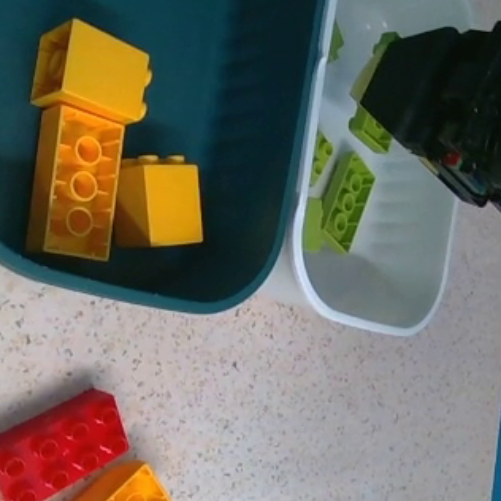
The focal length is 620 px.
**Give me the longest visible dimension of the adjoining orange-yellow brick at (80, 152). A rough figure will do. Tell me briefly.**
Estimated 0.06m.

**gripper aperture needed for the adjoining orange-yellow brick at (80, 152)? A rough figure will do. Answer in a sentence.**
That'd be about 0.03m.

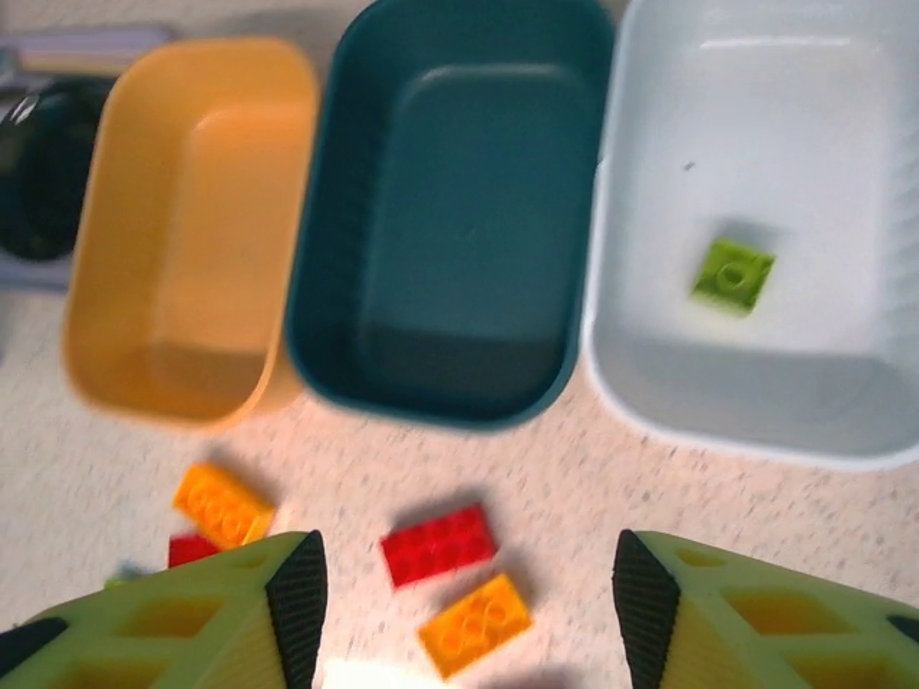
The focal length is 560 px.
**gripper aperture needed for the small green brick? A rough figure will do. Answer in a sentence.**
That'd be about 0.03m.

